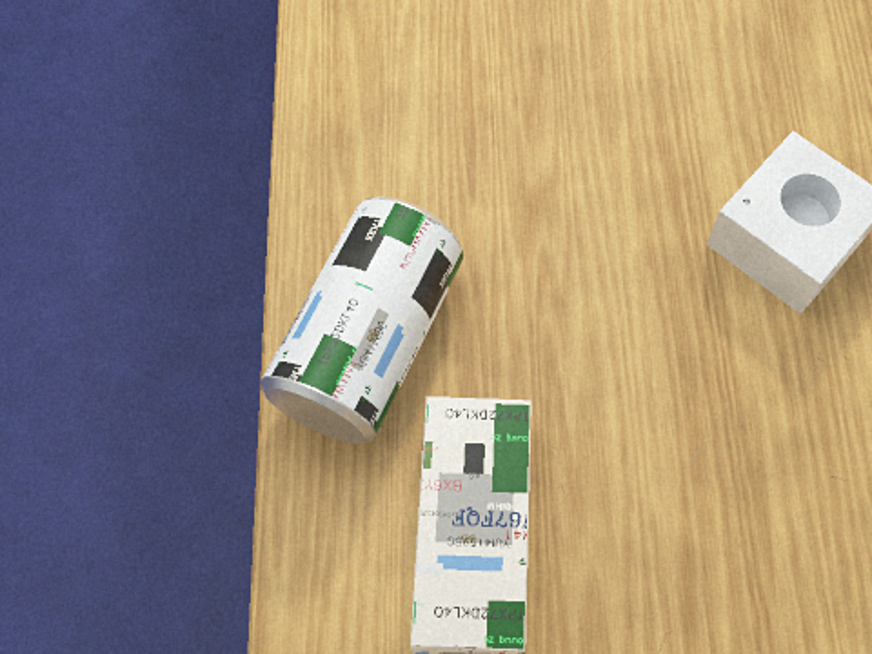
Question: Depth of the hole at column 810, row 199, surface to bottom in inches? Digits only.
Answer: 0.9

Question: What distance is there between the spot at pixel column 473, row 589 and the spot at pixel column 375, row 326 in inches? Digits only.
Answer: 5.5

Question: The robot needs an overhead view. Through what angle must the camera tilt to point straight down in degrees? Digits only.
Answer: 24

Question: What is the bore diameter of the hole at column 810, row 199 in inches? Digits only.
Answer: 1.4

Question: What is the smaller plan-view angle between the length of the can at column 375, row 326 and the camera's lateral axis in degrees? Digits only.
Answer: 66

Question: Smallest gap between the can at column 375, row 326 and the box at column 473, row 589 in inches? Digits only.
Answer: 0.6

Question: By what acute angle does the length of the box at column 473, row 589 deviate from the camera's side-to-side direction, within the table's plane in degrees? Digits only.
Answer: 87

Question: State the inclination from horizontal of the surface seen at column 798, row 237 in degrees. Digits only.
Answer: 0

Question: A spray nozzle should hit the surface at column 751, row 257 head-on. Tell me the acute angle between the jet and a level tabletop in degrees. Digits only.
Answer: 0

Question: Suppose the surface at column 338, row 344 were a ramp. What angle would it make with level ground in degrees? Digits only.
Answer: 5

